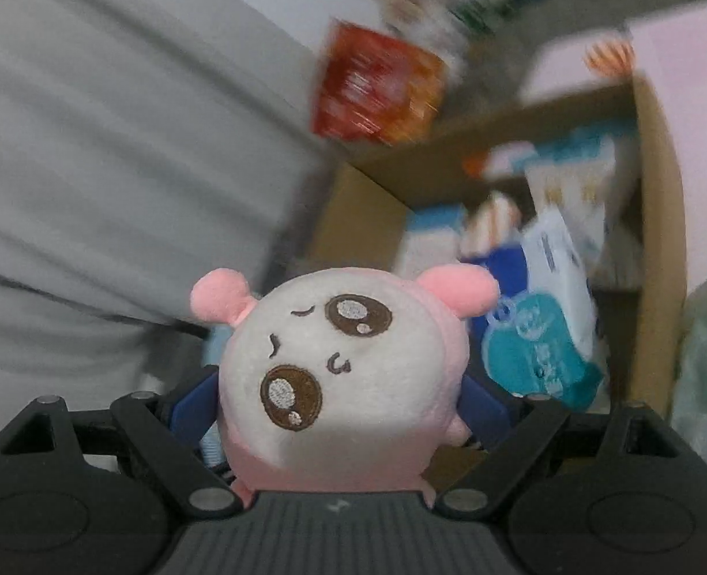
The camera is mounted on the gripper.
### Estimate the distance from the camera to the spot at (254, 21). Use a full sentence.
The z-distance from the camera to the spot at (254, 21) is 1.33 meters.

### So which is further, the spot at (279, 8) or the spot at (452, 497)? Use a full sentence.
Between the spot at (279, 8) and the spot at (452, 497), the more distant from the lens is the spot at (279, 8).

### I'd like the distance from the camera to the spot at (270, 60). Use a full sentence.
Seen from the camera, the spot at (270, 60) lies at a depth of 1.48 meters.

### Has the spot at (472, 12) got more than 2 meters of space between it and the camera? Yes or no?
no

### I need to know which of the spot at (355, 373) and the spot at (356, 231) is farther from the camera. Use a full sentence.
Checking the spot at (355, 373) against the spot at (356, 231), the farther from the camera turns out to be the spot at (356, 231).

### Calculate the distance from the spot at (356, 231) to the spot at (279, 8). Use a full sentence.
A string stretched from the spot at (356, 231) to the spot at (279, 8) would measure 1.31 meters.

